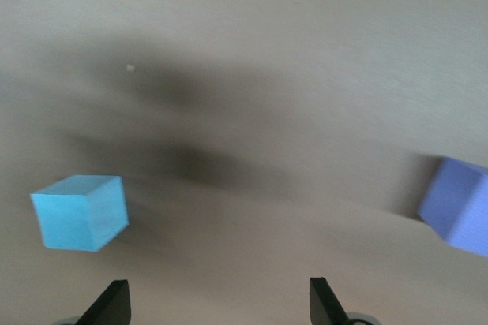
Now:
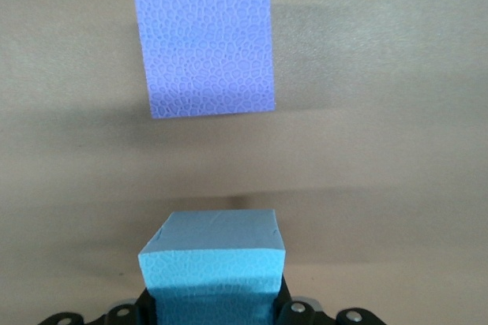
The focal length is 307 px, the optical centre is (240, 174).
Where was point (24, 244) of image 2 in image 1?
[266, 250]
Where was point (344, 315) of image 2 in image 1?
on the gripper
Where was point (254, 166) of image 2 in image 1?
[450, 262]
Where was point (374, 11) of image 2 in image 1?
out of view
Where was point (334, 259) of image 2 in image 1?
out of view
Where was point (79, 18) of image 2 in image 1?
[391, 138]
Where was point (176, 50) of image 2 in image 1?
out of view
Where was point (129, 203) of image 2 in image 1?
[354, 252]
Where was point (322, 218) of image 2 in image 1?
[477, 309]
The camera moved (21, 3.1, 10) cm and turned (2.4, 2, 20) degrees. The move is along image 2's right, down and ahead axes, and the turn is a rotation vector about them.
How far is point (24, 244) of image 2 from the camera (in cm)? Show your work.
Match in image 1: (266, 250)
Lens distortion: small
With the camera's turn undone = (266, 250) rotated by (-2.4, -2, -20) degrees = (282, 251)
Parallax in x = 282 - 24 = 258 px
Pixels from centre = 282 - 240 = 42 px
Depth = (focal length * move right - pixels from centre * move ahead) / parallax = (307 * 21 - 42 * 10) / 258 = (6447 - 420) / 258 = 6027 / 258 = 23.4 cm
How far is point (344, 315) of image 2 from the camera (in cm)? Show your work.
Match in image 1: it moves with the camera, so can't triangulate
Depth: about 11.1 cm
